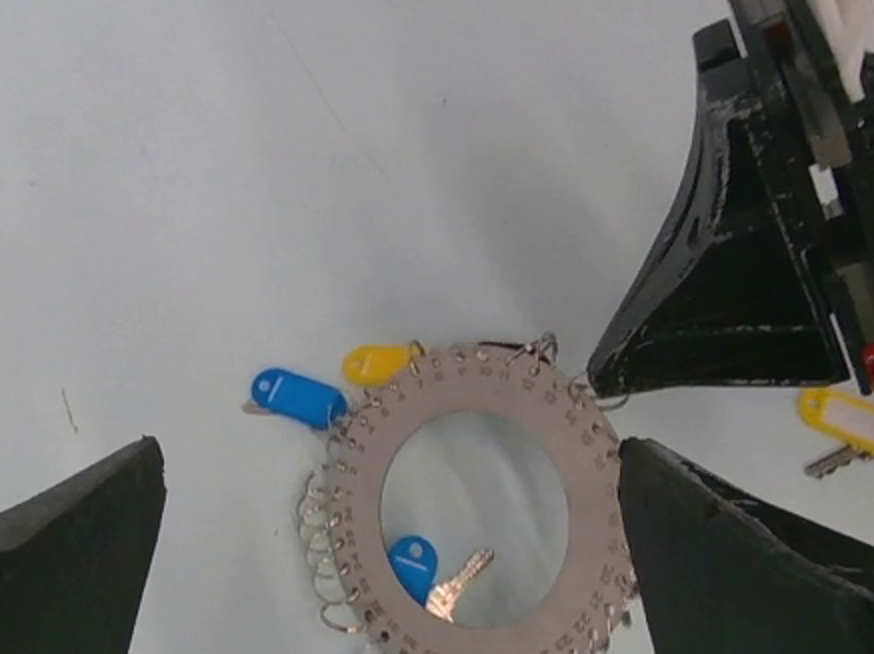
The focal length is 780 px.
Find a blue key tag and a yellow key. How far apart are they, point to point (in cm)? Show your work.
Blue key tag: pixel (415, 559), depth ≈ 34.2 cm
Yellow key: pixel (841, 415), depth ≈ 36.3 cm
Offset across the image ≈ 20.9 cm
Depth offset = 36.3 - 34.2 = 2.1 cm
Distance = √(offset across the image² + depth offset²) = √(20.9² + 2.1²) = 21.0 cm
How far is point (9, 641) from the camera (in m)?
0.091
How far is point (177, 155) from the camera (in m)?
0.443
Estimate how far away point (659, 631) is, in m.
0.129
